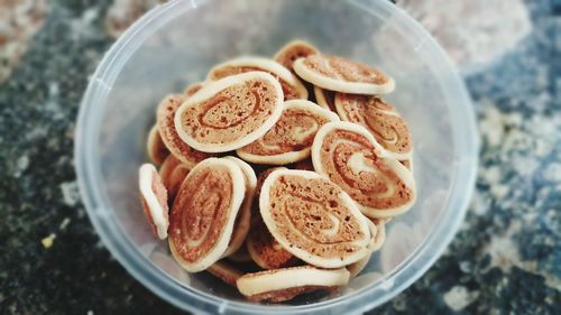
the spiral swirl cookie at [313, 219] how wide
Approximately 3.1 centimeters.
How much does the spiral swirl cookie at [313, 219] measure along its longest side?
Approximately 4.7 centimeters.
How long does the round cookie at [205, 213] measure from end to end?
Approximately 4.4 centimeters.
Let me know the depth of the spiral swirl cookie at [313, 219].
Approximately 36.7 centimeters.
